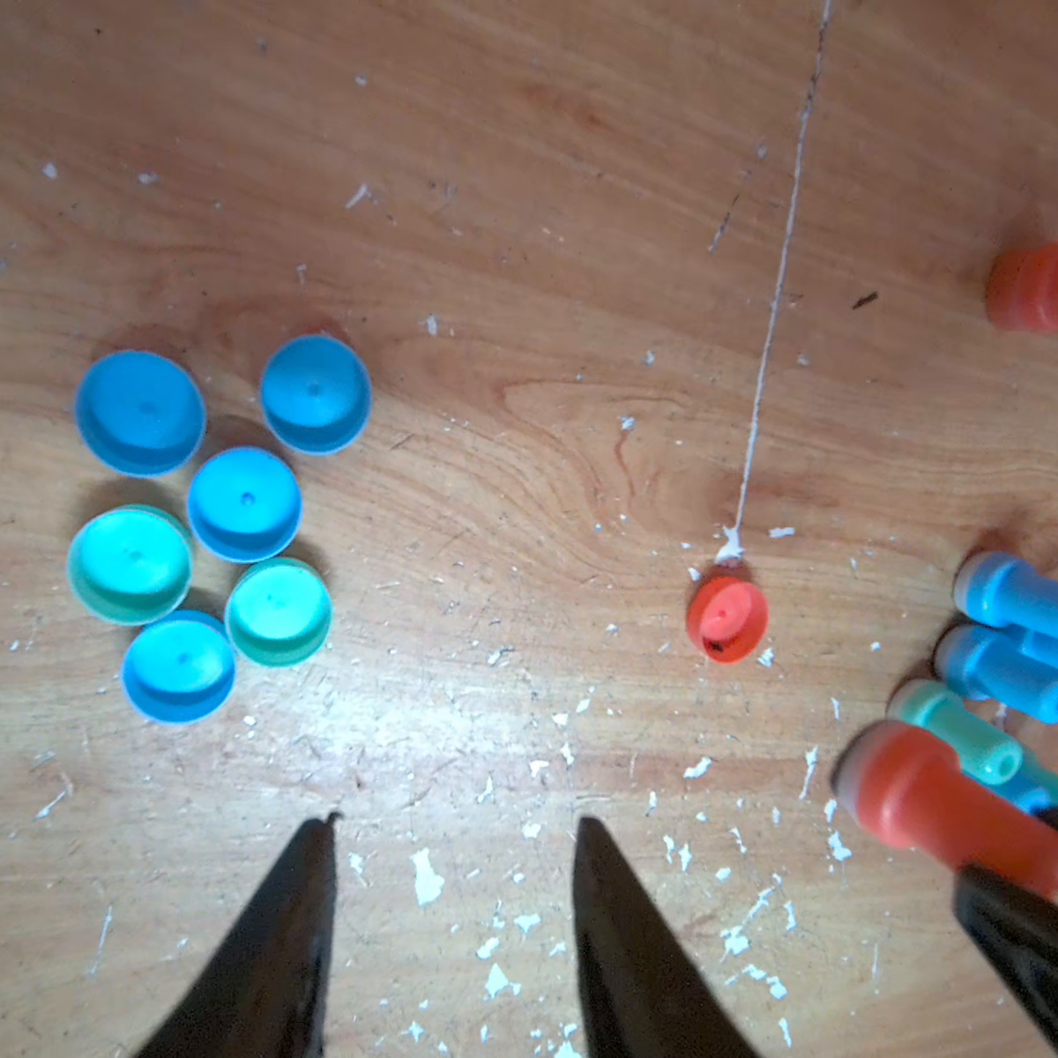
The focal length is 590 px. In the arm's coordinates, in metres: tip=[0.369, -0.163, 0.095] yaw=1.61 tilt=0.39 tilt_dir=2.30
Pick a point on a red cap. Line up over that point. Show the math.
Red cap: pixel (1057, 284)
Going straight down, the gripper lands at: (364, 640)
Offset right in the picture ~ 0.216 m
Offset up in the picture ~ 0.093 m
Picture right, in the arm's axes = (cos(yaw), sin(yaw)) = (cos(1.61), sin(1.61)) = (-0.039, 0.999)
Picture up, in the arm's axes = (-sin(yaw), cos(yaw)) = (-0.999, -0.039)
Move = offset right * picture right + offset up * picture up = 0.216 * (-0.039, 0.999) + 0.093 * (-0.999, -0.039) = (-0.101, 0.212) m
Target = tip + move = (0.369, -0.163) + (-0.101, 0.212) = (0.268, 0.049) m
Distance to move = sqrt((-0.101)**2 + 0.212**2) = 0.235 m
Lined up already (within 0.02 m)? 0.235 >= 0.02, so no
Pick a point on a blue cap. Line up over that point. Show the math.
Blue cap: pixel (140, 413)
Going straight down, the gripper lands at: (364, 640)
Offset right in the picture ~ -0.050 m
Offset up in the picture ~ 0.061 m
Picture right, in the arm's axes = (cos(yaw), sin(yaw)) = (cos(1.61), sin(1.61)) = (-0.039, 0.999)
Picture up, in the arm's axes = (-sin(yaw), cos(yaw)) = (-0.999, -0.039)
Move = offset right * picture right + offset up * picture up = -0.050 * (-0.039, 0.999) + 0.061 * (-0.999, -0.039) = (-0.059, -0.052) m
Target = tip + move = (0.369, -0.163) + (-0.059, -0.052) = (0.310, -0.215) m
Distance to move = sqrt((-0.059)**2 + (-0.052)**2) = 0.079 m
Lined up already (within 0.02 m)? 0.079 >= 0.02, so no
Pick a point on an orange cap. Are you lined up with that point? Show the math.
Orange cap: pixel (728, 607)
Going straight down, the gripper lands at: (364, 640)
Offset right in the picture ~ 0.121 m
Offset up in the picture ~ -0.004 m
Picture right, in the arm's axes = (cos(yaw), sin(yaw)) = (cos(1.61), sin(1.61)) = (-0.039, 0.999)
Picture up, in the arm's axes = (-sin(yaw), cos(yaw)) = (-0.999, -0.039)
Move = offset right * picture right + offset up * picture up = 0.121 * (-0.039, 0.999) + (-0.004) * (-0.999, -0.039) = (-0.001, 0.121) m
Target = tip + move = (0.369, -0.163) + (-0.001, 0.121) = (0.368, -0.042) m
Distance to move = sqrt((-0.001)**2 + 0.121**2) = 0.121 m
Lined up (within 0.02 m)? 0.121 >= 0.02, so no
